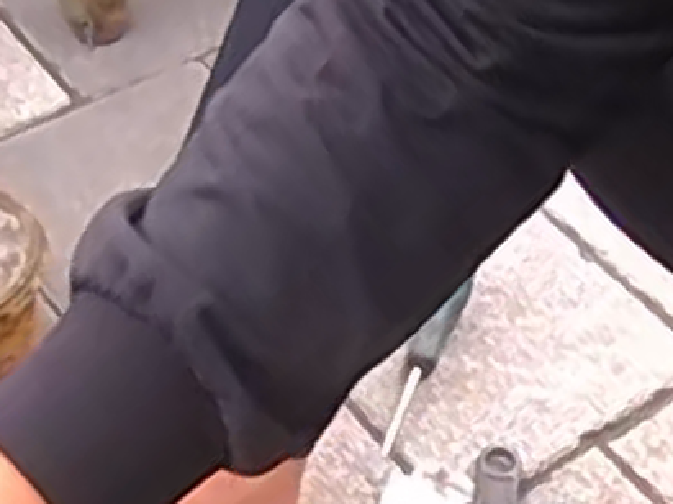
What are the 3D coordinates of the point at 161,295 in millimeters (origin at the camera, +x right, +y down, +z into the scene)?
(-49, 12, 359)

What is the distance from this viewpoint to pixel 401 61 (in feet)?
1.27

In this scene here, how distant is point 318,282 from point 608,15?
11.3cm

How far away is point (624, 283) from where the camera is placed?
3.335 feet

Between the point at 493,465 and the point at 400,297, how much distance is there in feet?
1.66

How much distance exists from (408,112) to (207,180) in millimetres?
64

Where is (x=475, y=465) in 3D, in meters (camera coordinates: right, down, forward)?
(0.096, 0.147, 0.895)

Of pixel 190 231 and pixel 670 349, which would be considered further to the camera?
pixel 670 349

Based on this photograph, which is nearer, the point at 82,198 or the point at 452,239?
the point at 452,239

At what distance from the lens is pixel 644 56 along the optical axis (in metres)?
0.39

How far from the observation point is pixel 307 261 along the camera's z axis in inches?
14.96

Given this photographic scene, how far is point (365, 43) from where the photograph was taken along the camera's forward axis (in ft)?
1.27

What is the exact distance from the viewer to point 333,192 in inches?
15.07

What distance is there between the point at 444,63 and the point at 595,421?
0.60 metres

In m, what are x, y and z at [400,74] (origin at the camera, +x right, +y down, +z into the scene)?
(0.019, -0.053, 0.388)

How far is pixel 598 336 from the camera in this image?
0.98 meters

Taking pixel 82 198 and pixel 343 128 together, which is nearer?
pixel 343 128

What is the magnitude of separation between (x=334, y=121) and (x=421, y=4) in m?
0.05

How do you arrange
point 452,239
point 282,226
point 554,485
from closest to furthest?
point 282,226, point 452,239, point 554,485

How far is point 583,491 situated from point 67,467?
1.922 ft

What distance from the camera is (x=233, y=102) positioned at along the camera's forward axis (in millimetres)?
402

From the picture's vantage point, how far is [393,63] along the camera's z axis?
15.23 inches

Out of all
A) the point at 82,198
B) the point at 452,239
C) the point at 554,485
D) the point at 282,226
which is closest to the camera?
the point at 282,226
